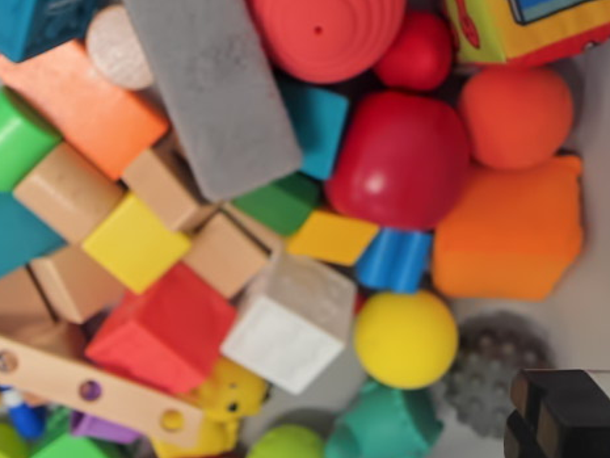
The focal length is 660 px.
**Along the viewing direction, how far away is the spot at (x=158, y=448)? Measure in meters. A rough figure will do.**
0.42

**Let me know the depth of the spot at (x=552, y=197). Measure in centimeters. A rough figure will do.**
38

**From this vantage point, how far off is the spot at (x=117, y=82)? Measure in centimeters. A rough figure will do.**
33

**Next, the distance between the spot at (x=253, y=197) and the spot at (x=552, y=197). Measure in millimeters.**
166

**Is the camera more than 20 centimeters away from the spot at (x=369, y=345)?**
Yes.

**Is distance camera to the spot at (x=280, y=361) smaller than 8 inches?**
No.

